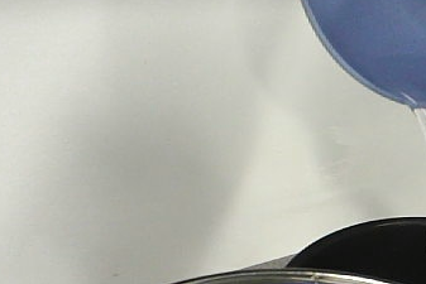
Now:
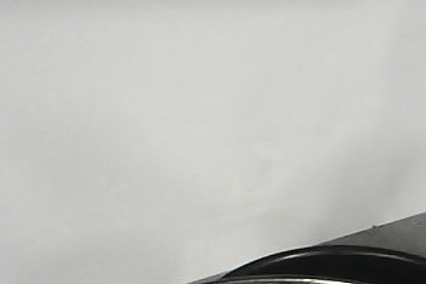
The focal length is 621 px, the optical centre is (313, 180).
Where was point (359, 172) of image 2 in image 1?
out of view
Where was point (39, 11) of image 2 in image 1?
[142, 7]
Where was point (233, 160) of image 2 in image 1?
[312, 146]
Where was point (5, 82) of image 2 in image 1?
[112, 73]
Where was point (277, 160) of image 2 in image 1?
[354, 146]
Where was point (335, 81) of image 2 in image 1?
hidden
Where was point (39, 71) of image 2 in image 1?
[141, 62]
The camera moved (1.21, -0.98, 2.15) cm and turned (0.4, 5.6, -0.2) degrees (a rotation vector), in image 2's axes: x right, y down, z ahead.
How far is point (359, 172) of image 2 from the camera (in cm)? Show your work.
Match in image 1: out of view, so can't triangulate
Depth: about 57.5 cm
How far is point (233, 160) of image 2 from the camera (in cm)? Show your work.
Match in image 1: (312, 146)
Lens distortion: small
With the camera's turn undone = (312, 146) rotated by (-0.4, -5.6, 0.2) degrees = (251, 150)
Shift in x = 251 - 233 = 18 px
Pixels from centre = 251 - 313 = -62 px
Depth = (focal length * move right - pixels from centre * move ahead) / shift = (621 * 1.21 - (-62) * 2.15) / 18 = (751.41 - (-133.3)) / 18 = 884.71 / 18 = 49.2 cm
